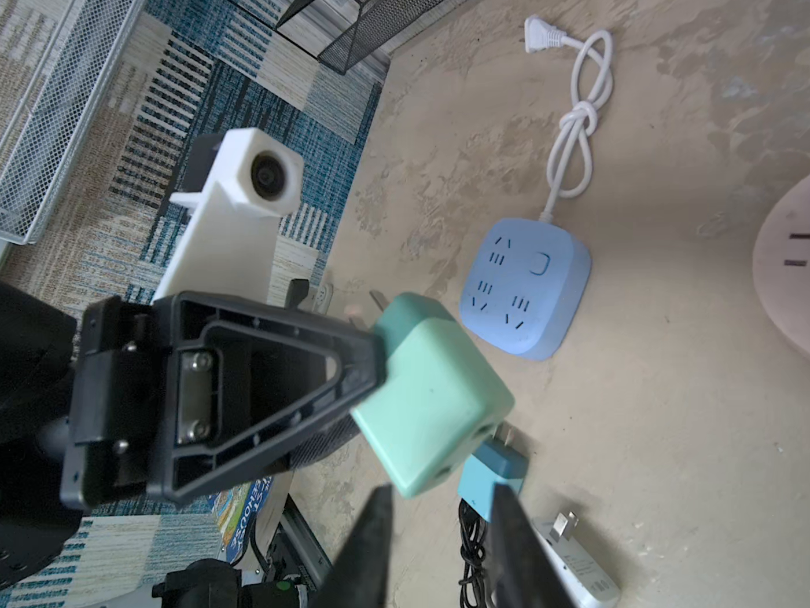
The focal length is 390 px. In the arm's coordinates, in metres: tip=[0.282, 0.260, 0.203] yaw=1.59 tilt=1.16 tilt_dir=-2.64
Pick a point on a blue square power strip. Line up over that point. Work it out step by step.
Blue square power strip: at (526, 286)
Where the gripper would land: (702, 511)
Error right in the picture: about -0.072 m
Error up in the picture: about 0.141 m
Picture right, in the arm's axes = (cos(yaw), sin(yaw)) = (cos(1.59), sin(1.59)) = (-0.019, 1.000)
Picture up, in the arm's axes = (-sin(yaw), cos(yaw)) = (-1.000, -0.019)
Move = error right * picture right + error up * picture up = -0.072 * (-0.019, 1.000) + 0.141 * (-1.000, -0.019) = (-0.140, -0.075) m
Goal = tip + move = (0.282, 0.260) + (-0.140, -0.075) = (0.142, 0.185) m
Length of the move = sqrt((-0.140)^2 + (-0.075)^2) = 0.159 m
Lined up already (within 0.02 m)? 0.159 >= 0.02, so no
